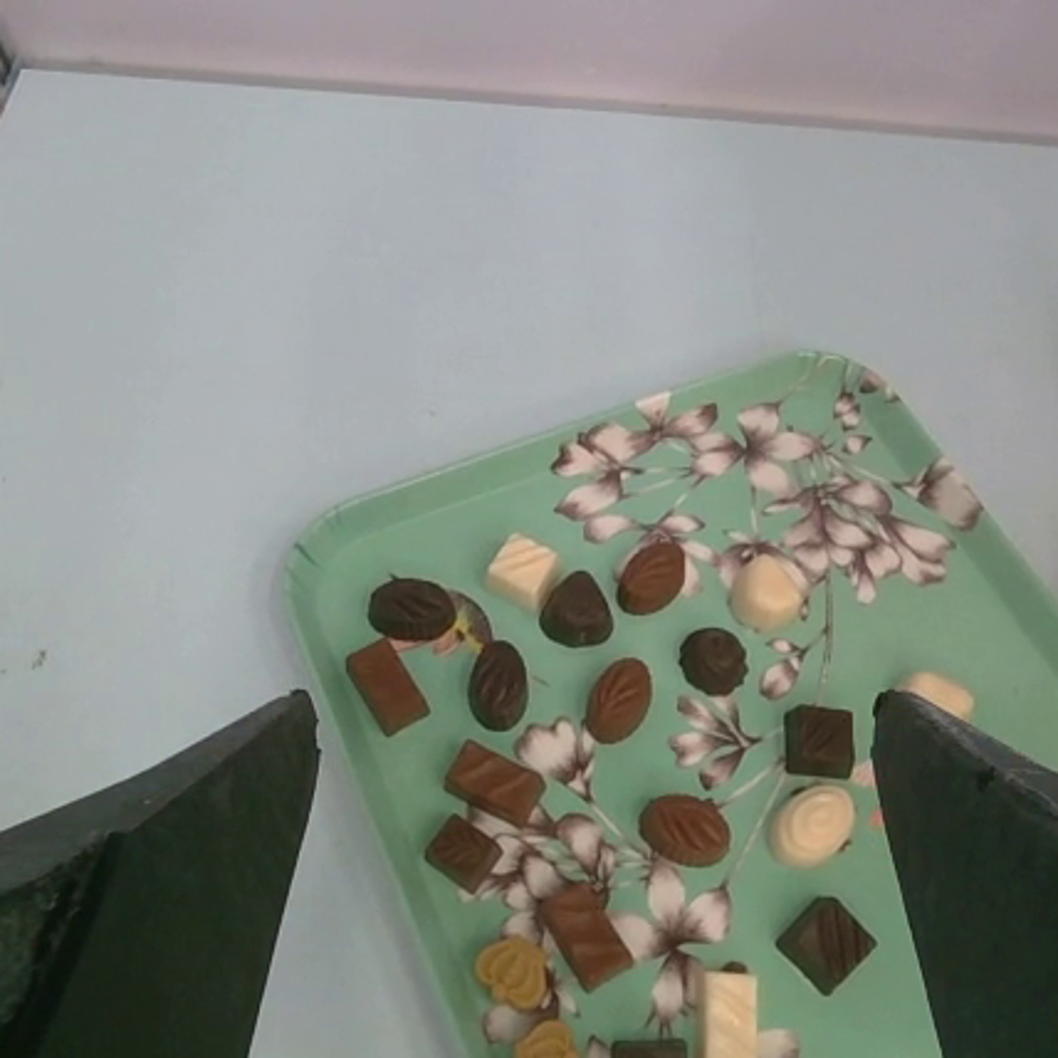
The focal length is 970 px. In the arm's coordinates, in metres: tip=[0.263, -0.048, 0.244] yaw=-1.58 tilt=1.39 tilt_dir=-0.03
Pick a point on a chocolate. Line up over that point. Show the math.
Chocolate: at (824, 940)
Spot straight below the gripper: (548, 955)
Error right in the image ≈ 0.101 m
Error up in the image ≈ 0.006 m
Image right, in the arm's axes = (cos(yaw), sin(yaw)) = (cos(-1.58), sin(-1.58)) = (-0.009, -1.000)
Image up, in the arm's axes = (-sin(yaw), cos(yaw)) = (1.000, -0.009)
Move = error right × image right + error up × image up = 0.101 × (-0.009, -1.000) + 0.006 × (1.000, -0.009) = (0.005, -0.101) m
Goal = tip + move = (0.263, -0.048) + (0.005, -0.101) = (0.268, -0.149) m
Distance to move = √(0.005² + (-0.101)²) = 0.101 m
Lined up before the move (within 0.02 m)? 0.101 ≥ 0.02, so no
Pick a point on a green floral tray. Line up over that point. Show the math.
Green floral tray: at (797, 456)
Spot straight below the gripper: (548, 955)
Error right in the image ≈ 0.117 m
Error up in the image ≈ 0.234 m
Image right, in the arm's axes = (cos(yaw), sin(yaw)) = (cos(-1.58), sin(-1.58)) = (-0.009, -1.000)
Image up, in the arm's axes = (-sin(yaw), cos(yaw)) = (1.000, -0.009)
Move = error right × image right + error up × image up = 0.117 × (-0.009, -1.000) + 0.234 × (1.000, -0.009) = (0.233, -0.119) m
Goal = tip + move = (0.263, -0.048) + (0.233, -0.119) = (0.496, -0.167) m
Distance to move = √(0.233² + (-0.119)²) = 0.262 m
Lined up before the move (within 0.02 m)? 0.262 ≥ 0.02, so no
